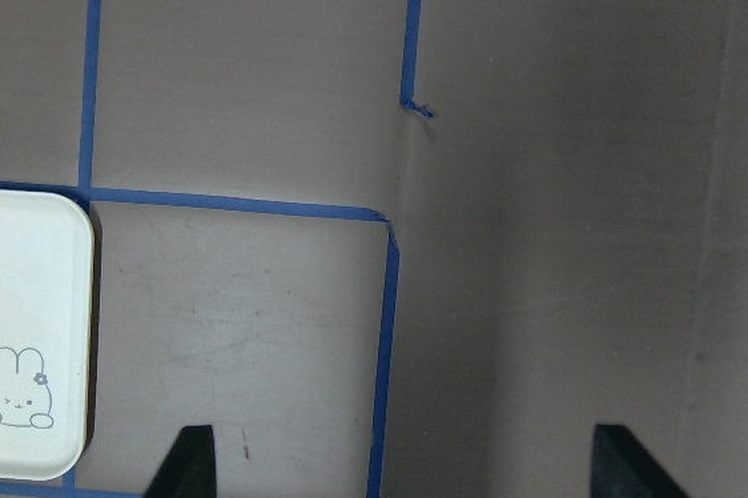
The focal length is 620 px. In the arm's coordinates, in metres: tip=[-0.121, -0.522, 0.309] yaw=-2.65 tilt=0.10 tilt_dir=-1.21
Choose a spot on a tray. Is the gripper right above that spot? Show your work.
Tray: pixel (9, 249)
Spot straight below the gripper: (376, 284)
Error right in the image ≈ -0.281 m
Error up in the image ≈ 0.034 m
Image right, in the arm's axes = (cos(yaw), sin(yaw)) = (cos(-2.65), sin(-2.65)) = (-0.882, -0.472)
Image up, in the arm's axes = (-sin(yaw), cos(yaw)) = (0.472, -0.882)
Move = error right × image right + error up × image up = -0.281 × (-0.882, -0.472) + 0.034 × (0.472, -0.882) = (0.264, 0.103) m
Target = tip + move = (-0.121, -0.522) + (0.264, 0.103) = (0.143, -0.419) m
Length of the move = √(0.264² + 0.103²) = 0.283 m
Lined up (within 0.02 m)? 0.283 ≥ 0.02, so no
